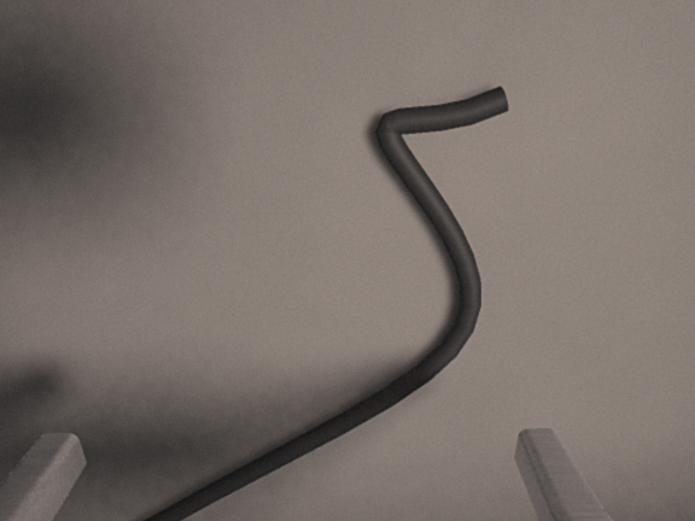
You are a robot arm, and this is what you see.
If I'm the end effector, what's the offset to the spot at (95, 314) from my fingertips? Use mm. Say it as you would aloud.
Answer: left fifty-nine millimetres, up eleven millimetres, forward forty-one millimetres
What is the vertical displacement of the spot at (124, 45) from the gripper axis in the gripper's frame? Use mm. Say it as you would aloud.
Answer: up seventy-eight millimetres
Teleop check — nudging the hand 50 millimetres forward, would it still be short of the spot at (531, 515)? True or false?
Answer: false
Say whether the arm needs to shift left or right to align with the spot at (531, 515).
Answer: right
